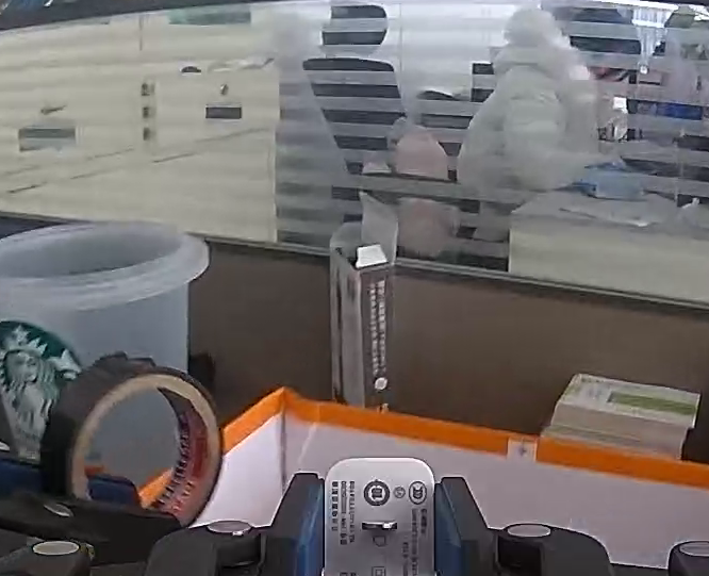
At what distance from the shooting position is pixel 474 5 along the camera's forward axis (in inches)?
21.04

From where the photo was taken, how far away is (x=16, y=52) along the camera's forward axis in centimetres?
76.7

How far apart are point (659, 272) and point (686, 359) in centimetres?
6.3

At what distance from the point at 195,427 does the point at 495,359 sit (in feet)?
1.248

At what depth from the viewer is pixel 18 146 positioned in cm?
79.6

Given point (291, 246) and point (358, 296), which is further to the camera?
point (291, 246)

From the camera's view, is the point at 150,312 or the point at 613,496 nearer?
the point at 613,496

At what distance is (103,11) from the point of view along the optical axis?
2.258ft

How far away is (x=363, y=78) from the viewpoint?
0.588 meters

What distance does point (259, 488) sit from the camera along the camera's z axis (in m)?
0.443

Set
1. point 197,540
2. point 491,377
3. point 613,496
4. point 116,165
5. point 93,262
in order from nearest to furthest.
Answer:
1. point 197,540
2. point 613,496
3. point 93,262
4. point 491,377
5. point 116,165

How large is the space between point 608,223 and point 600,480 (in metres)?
0.216

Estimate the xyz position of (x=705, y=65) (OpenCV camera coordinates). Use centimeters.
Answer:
(22.8, -14.7, 47.0)

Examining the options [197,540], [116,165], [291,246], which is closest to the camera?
[197,540]

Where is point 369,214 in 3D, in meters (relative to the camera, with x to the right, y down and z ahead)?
(0.011, -0.053, 0.574)

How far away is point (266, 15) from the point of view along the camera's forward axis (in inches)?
24.18

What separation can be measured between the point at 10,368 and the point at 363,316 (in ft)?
0.780

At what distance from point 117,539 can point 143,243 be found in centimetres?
35.9

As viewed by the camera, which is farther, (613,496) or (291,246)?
(291,246)

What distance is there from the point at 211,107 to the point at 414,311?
24.7 centimetres

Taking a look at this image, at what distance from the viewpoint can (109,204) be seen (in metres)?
0.748

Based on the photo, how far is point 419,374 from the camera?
0.619 metres

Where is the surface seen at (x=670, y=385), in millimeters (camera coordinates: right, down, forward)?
(221, 68, 524)
